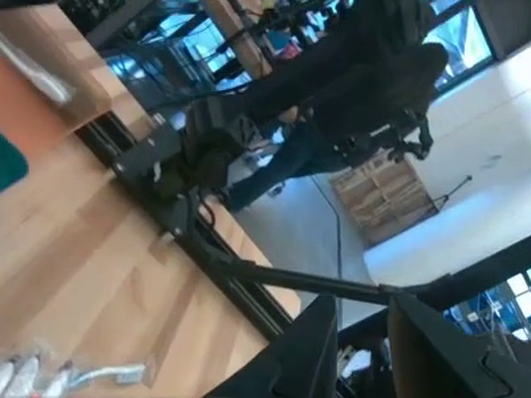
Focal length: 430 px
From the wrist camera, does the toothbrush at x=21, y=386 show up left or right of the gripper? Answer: left
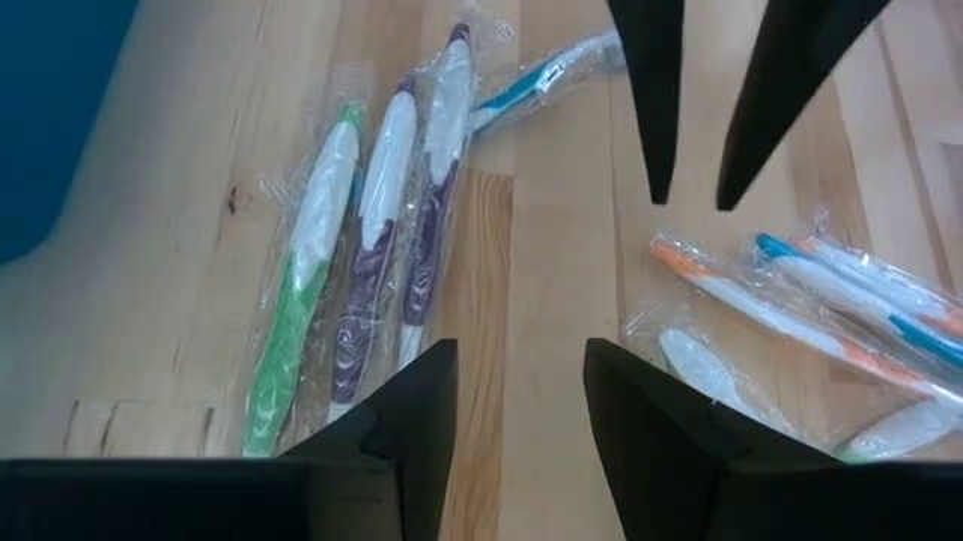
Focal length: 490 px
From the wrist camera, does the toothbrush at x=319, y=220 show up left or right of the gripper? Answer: left
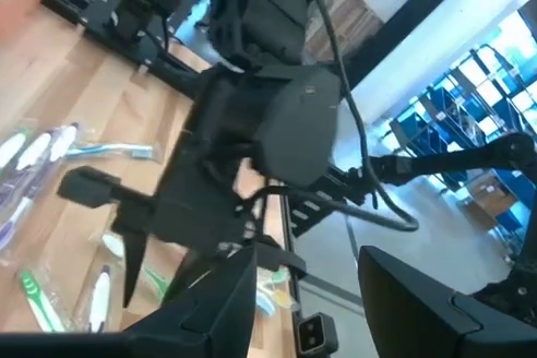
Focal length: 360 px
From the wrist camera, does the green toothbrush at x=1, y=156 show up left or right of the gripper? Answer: left
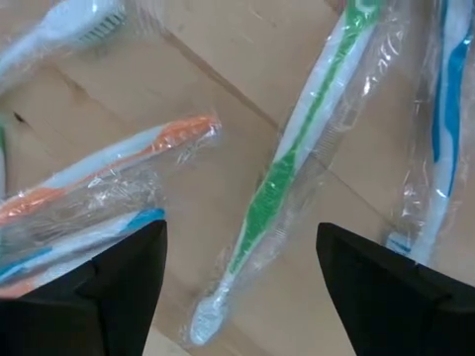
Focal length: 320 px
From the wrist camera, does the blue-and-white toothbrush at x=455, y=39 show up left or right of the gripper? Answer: right
